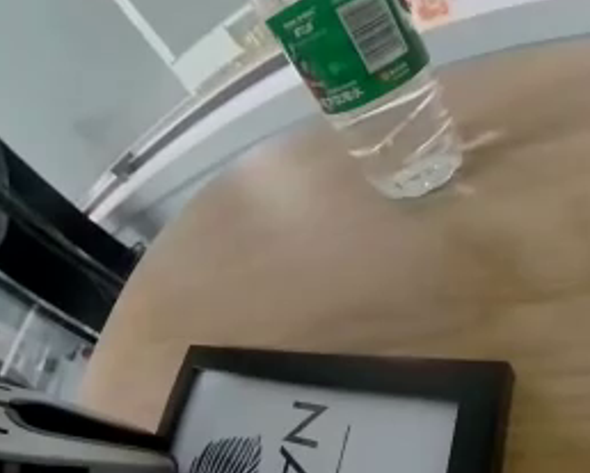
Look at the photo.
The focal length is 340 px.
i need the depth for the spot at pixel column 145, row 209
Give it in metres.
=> roughly 1.824 m
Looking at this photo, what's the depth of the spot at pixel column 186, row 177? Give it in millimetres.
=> roughly 1531 mm
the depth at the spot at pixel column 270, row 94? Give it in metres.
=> roughly 1.149 m
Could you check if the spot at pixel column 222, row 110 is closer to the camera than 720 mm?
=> no
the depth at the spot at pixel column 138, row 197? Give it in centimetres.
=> roughly 177.7 cm
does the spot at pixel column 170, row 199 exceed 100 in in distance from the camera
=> no
